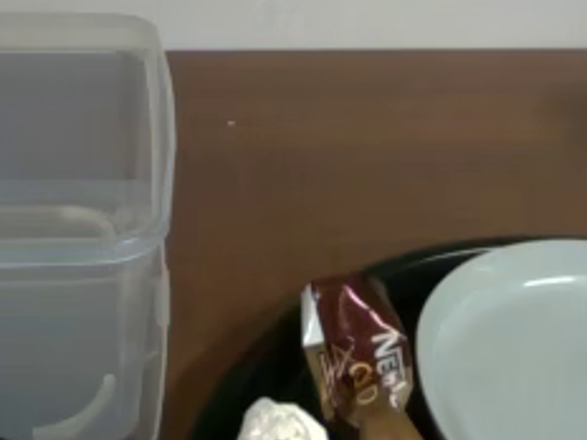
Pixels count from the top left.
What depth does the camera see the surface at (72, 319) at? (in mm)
247 mm
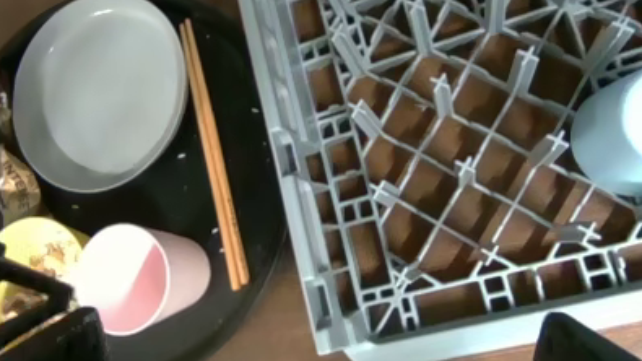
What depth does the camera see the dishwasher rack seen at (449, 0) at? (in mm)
400 mm
